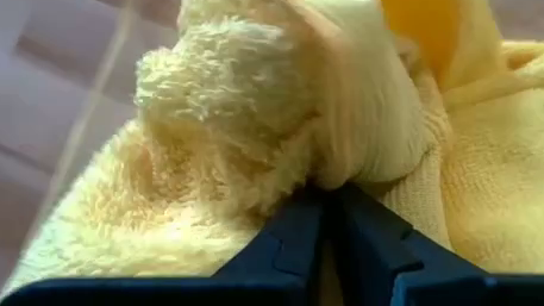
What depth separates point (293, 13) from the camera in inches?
3.45

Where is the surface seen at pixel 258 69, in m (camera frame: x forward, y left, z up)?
(0.088, 0.003, 0.019)

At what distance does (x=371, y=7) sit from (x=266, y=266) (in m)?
0.065

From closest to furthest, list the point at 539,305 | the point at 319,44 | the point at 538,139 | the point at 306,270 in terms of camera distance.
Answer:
the point at 539,305, the point at 306,270, the point at 319,44, the point at 538,139

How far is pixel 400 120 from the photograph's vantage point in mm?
95

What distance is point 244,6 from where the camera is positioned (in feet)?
0.321

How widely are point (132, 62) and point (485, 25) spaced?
159mm

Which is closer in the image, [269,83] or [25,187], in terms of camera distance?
[269,83]

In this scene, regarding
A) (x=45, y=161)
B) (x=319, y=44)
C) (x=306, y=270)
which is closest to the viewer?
(x=306, y=270)

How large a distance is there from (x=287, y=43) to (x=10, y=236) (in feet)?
0.608

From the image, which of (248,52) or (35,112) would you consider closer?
(248,52)

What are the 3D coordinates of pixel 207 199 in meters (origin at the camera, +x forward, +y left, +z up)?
(0.092, 0.015, -0.011)

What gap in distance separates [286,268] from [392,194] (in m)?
0.046

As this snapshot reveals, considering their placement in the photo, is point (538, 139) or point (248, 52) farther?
point (538, 139)

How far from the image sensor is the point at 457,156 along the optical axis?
11.4cm

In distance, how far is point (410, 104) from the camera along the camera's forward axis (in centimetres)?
9.8

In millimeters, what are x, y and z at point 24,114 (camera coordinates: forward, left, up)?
(200, 125, 19)

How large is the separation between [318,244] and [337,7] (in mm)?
54

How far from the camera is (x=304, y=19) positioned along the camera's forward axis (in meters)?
0.086

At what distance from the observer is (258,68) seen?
0.088 metres

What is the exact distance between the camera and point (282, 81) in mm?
88

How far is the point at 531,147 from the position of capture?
0.111m

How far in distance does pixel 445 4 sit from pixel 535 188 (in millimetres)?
62
